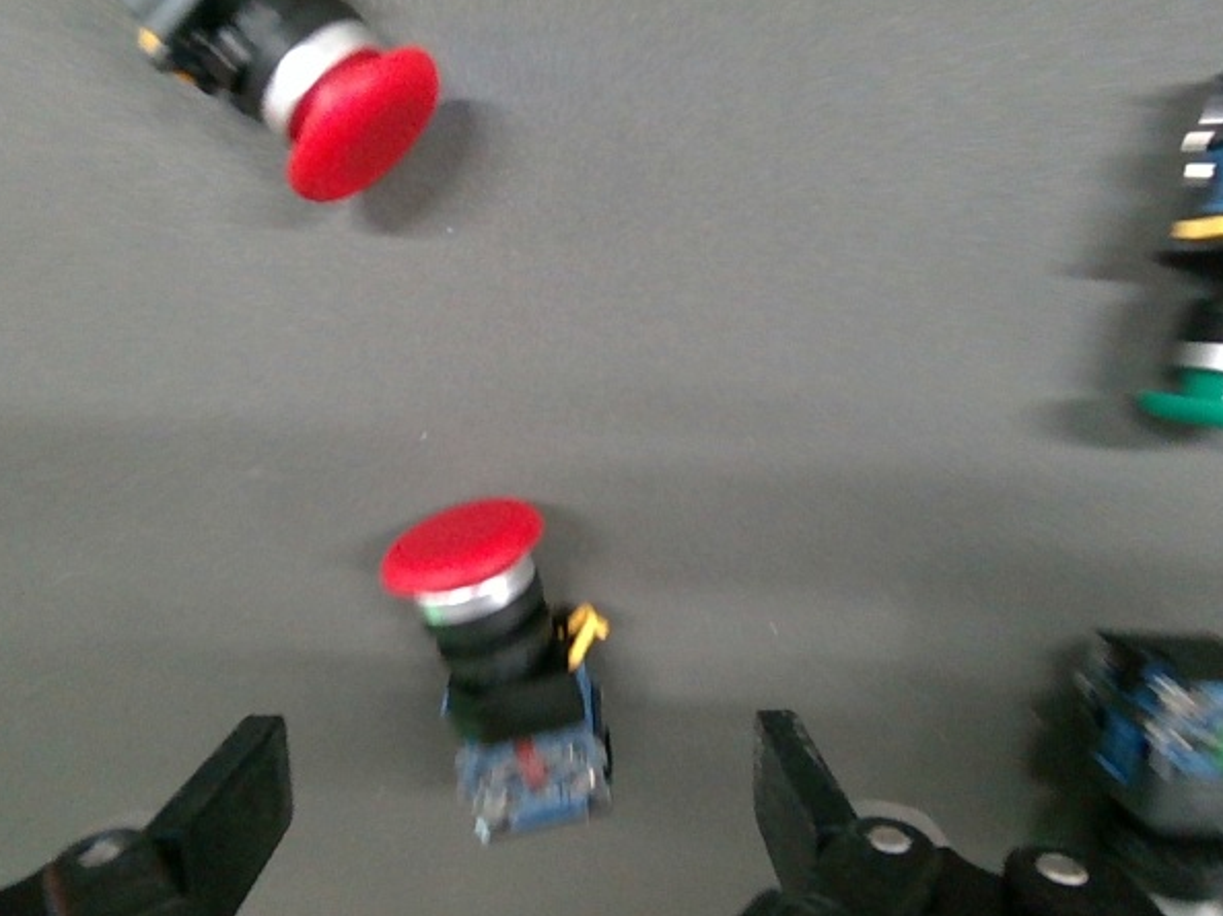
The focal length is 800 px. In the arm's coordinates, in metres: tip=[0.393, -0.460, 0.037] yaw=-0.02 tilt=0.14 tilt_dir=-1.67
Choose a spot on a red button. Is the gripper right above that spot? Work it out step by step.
Red button: at (497, 663)
Spot straight below the gripper: (531, 711)
Gap right in the picture ≈ -0.008 m
Gap up in the picture ≈ 0.012 m
Picture right, in the arm's axes = (cos(yaw), sin(yaw)) = (cos(-0.02), sin(-0.02)) = (1.000, -0.020)
Picture up, in the arm's axes = (-sin(yaw), cos(yaw)) = (0.020, 1.000)
Move = gap right * picture right + gap up * picture up = -0.008 * (1.000, -0.020) + 0.012 * (0.020, 1.000) = (-0.008, 0.012) m
New position = tip + move = (0.393, -0.460) + (-0.008, 0.012) = (0.385, -0.448) m
Length of the move = sqrt((-0.008)^2 + 0.012^2) = 0.014 m
Lined up (within 0.02 m)? 0.014 < 0.02, so yes
